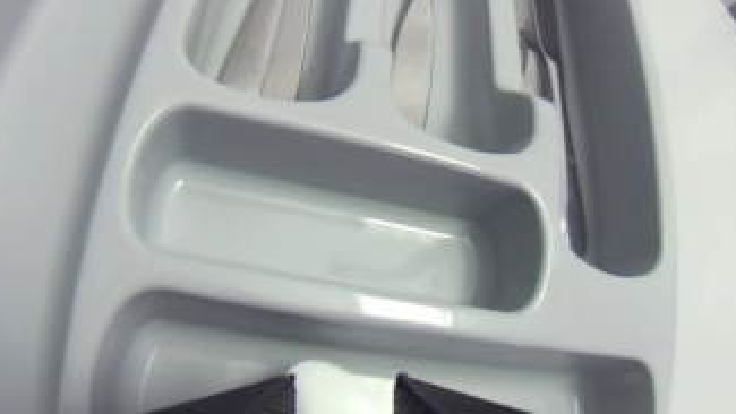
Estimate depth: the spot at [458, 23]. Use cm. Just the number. 23.8
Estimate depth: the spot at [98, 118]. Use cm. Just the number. 17.0
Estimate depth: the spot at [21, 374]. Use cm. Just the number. 13.2
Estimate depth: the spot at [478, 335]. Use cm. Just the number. 14.7
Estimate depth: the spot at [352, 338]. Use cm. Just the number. 15.2
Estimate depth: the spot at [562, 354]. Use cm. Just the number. 15.8
